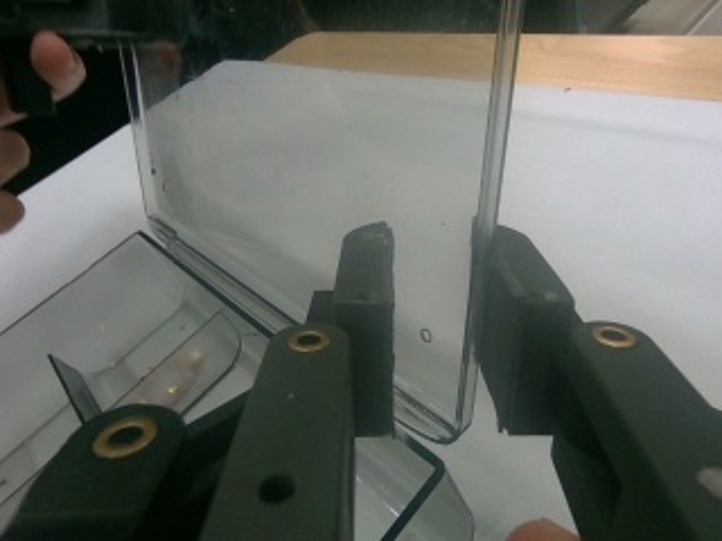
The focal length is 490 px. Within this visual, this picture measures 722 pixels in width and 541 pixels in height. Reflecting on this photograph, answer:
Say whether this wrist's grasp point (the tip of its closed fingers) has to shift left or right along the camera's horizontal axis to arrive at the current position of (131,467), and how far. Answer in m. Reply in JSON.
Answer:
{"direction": "left", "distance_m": 0.042}

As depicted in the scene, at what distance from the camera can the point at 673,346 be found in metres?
0.141

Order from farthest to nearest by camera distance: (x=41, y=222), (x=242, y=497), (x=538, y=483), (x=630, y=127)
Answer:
1. (x=41, y=222)
2. (x=630, y=127)
3. (x=538, y=483)
4. (x=242, y=497)

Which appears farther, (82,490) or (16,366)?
(16,366)

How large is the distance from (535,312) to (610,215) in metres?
0.135

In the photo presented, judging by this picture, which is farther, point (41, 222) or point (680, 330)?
point (41, 222)

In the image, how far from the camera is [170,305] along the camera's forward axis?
0.793 feet

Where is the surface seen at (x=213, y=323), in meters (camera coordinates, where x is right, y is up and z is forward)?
(-0.056, -0.020, 0.192)

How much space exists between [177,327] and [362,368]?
0.181 m

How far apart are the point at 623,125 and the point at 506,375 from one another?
0.191 metres

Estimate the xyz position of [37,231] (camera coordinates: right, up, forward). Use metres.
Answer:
(-0.244, 0.030, 0.387)

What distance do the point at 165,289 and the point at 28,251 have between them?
19.7cm

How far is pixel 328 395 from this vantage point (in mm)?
61

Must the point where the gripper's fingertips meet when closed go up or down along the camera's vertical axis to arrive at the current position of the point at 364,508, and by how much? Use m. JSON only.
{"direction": "down", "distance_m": 0.063}

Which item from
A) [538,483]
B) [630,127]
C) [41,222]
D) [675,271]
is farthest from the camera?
[41,222]

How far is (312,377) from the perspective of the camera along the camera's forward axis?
65 mm

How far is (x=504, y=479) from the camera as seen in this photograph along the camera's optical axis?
134 mm

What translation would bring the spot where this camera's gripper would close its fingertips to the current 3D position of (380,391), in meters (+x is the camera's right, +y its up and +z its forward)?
(-0.014, -0.013, -0.032)

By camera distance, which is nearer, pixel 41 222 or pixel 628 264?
pixel 628 264

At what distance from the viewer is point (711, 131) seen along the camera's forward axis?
195 millimetres

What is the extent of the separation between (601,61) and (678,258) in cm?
19.9

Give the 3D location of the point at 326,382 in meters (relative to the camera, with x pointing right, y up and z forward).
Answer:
(-0.004, -0.014, 0.063)

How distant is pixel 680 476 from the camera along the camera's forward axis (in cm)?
4.6

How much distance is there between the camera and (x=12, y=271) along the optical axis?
35.4 cm

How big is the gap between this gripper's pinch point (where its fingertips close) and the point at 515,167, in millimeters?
141

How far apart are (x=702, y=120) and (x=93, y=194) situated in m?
0.410

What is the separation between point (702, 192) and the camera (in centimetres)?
17.6
